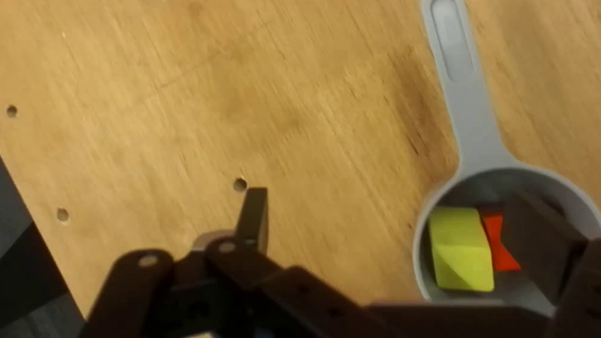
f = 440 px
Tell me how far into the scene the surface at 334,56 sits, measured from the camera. The camera is 26.3 cm from the surface at 334,56.
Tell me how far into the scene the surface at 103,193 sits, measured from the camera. The camera is 30.0 cm from the surface at 103,193.
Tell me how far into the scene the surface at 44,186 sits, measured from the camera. The camera is 30.8 cm from the surface at 44,186.
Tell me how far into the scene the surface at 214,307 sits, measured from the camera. The camera is 11.7 cm from the surface at 214,307.
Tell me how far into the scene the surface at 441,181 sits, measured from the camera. The camera is 26.0 cm from the surface at 441,181.
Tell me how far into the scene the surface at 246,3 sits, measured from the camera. The camera is 26.8 cm from the surface at 246,3.
